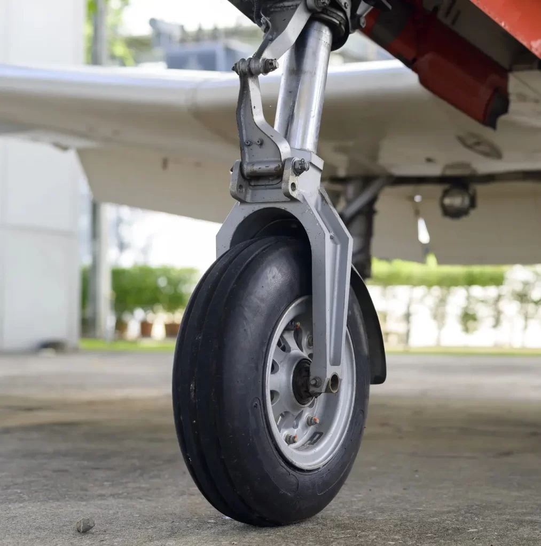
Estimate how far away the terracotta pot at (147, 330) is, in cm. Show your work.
Opposite edges: (146, 320), (146, 338)
Actual span: about 41.6 cm
Apparent span = 338 - 320 = 18 px
Focal length: about 800 px
Distance = focal length * actual span / apparent span = 800 * 41.6 / 18 = 1848.9 cm
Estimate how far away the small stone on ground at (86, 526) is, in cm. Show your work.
Opposite edges: (75, 525), (95, 525)
Actual span: about 4.3 cm
Apparent span = 95 - 75 = 20 px
Distance = focal length * actual span / apparent span = 800 * 4.3 / 20 = 172.0 cm
